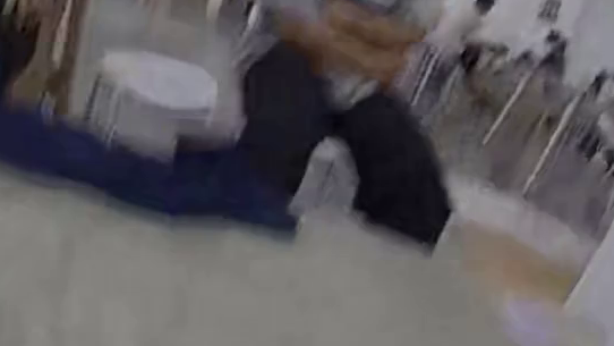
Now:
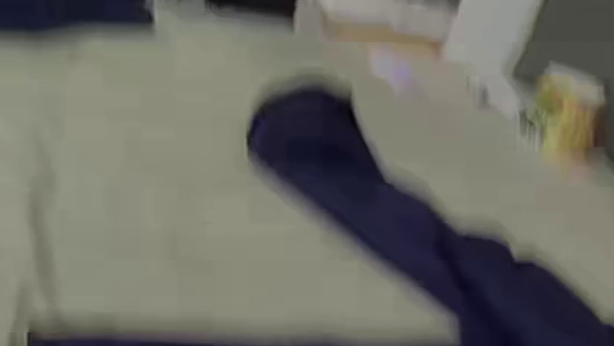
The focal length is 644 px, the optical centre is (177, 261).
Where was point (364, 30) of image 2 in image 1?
[493, 246]
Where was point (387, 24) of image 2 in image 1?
[514, 236]
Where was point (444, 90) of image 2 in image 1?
out of view
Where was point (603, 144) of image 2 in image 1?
out of view
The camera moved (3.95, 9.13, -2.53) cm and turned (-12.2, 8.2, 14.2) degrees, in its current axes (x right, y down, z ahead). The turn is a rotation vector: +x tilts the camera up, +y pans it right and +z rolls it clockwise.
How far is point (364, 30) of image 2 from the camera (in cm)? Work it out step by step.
Match in image 1: (493, 246)
Lens distortion: too large to triangulate
Depth ~ 277.4 cm
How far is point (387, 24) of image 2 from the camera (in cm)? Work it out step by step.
Match in image 1: (514, 236)
Lens distortion: too large to triangulate
Depth ~ 297.0 cm
